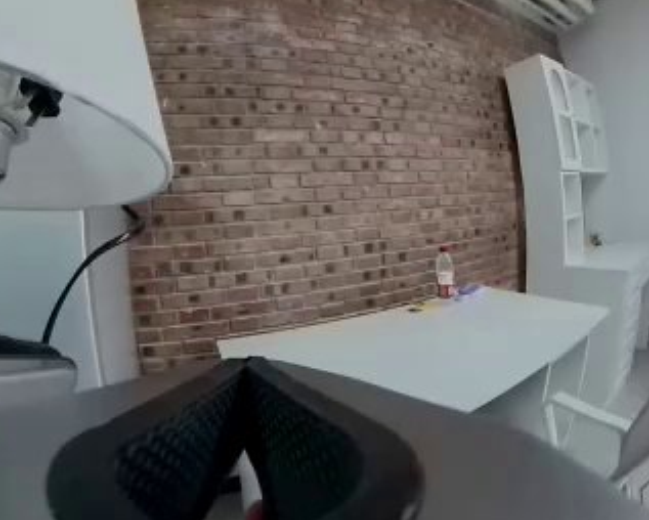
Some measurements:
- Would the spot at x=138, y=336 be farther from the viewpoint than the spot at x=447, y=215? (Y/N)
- N
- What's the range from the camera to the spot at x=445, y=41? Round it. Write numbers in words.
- one hundred forty-seven centimetres
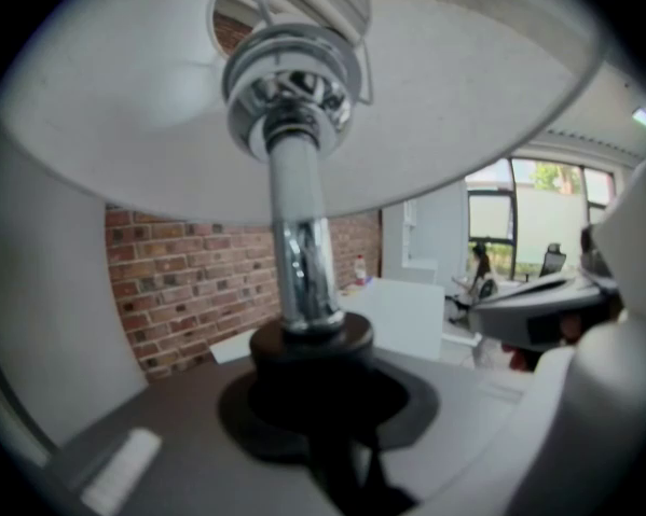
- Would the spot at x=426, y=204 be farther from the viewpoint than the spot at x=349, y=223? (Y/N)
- Y
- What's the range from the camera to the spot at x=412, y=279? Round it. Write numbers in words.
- one hundred sixty-five centimetres
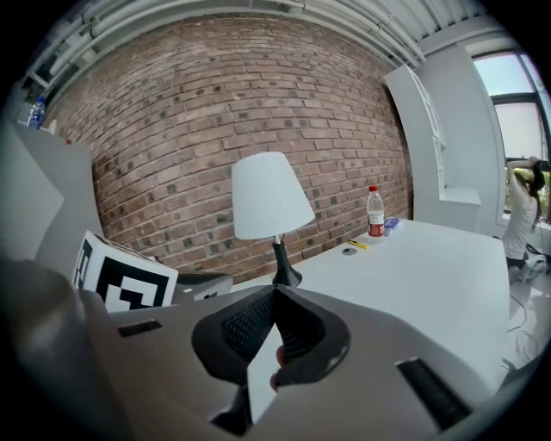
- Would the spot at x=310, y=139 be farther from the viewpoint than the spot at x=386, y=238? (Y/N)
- Y
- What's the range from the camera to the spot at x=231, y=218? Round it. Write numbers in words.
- fifty-three centimetres
